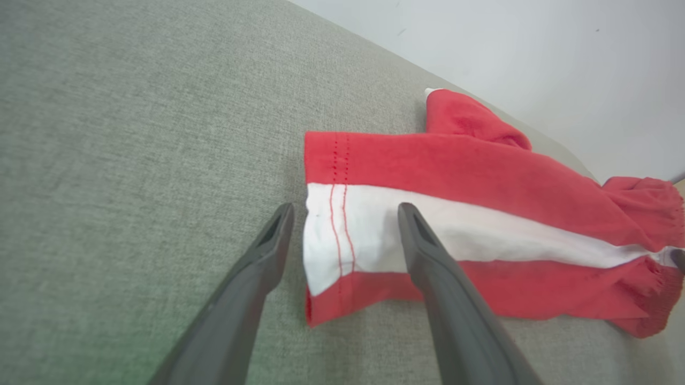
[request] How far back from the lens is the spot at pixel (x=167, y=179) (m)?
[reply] 0.108 m.
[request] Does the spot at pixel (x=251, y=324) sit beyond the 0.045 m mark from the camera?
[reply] Yes
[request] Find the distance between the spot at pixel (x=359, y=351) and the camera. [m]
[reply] It's 0.111 m away.
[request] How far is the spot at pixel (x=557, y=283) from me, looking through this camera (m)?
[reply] I'd estimate 0.169 m.
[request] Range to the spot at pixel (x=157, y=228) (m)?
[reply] Roughly 0.098 m from the viewpoint.
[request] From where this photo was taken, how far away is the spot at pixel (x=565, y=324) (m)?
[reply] It's about 0.181 m away.
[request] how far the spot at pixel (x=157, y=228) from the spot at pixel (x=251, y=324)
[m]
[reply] 0.059 m
